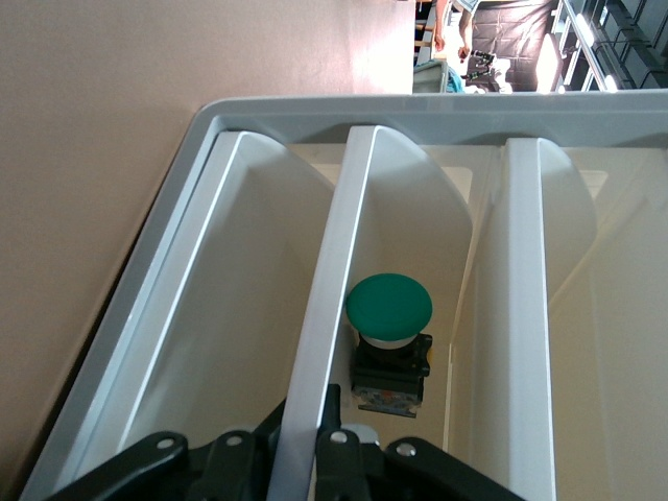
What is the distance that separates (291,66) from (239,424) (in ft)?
0.849

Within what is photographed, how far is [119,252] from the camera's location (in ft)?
0.533

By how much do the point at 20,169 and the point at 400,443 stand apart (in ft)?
0.450

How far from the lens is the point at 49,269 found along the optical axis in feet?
0.437

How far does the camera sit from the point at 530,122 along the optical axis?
0.567 feet

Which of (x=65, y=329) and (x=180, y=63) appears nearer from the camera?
(x=65, y=329)

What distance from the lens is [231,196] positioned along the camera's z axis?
0.197 metres

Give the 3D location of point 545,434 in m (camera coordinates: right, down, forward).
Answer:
(0.060, 0.052, 0.115)

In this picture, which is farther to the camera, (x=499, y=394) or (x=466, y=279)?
(x=466, y=279)

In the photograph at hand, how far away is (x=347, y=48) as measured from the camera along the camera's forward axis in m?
0.467

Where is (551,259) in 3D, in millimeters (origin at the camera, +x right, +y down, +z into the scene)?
(131, 3, 246)

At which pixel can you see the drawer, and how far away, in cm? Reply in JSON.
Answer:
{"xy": [323, 312], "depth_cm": 14.0}

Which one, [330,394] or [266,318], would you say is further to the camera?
[266,318]

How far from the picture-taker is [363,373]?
0.193 m

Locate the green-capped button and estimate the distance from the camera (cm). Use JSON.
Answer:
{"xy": [388, 338], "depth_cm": 16.8}

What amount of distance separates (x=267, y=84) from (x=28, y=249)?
196 mm

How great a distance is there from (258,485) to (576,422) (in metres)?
0.219

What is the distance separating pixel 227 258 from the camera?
0.201m

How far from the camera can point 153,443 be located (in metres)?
0.109
